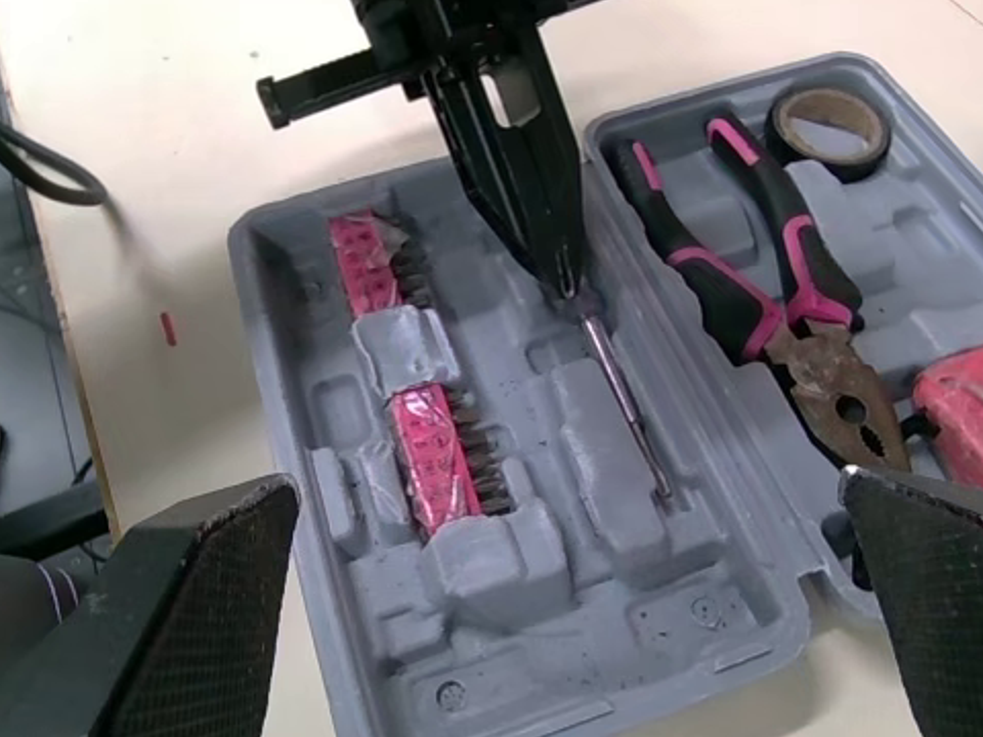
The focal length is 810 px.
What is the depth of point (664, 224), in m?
0.272
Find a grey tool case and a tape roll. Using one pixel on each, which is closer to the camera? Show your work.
Grey tool case: at (504, 643), depth: about 21.2 cm
Tape roll: at (814, 117), depth: about 30.1 cm
Comparison: 21.2 < 30.1
Answer: grey tool case
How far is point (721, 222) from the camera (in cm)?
28.2
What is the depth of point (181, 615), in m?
0.067
